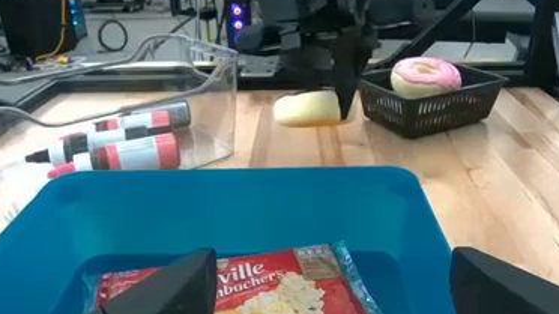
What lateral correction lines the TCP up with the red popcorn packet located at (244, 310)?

Left by 39 millimeters.

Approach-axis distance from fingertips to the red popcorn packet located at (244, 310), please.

148 millimeters.

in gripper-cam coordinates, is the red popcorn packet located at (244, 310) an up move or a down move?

Down.

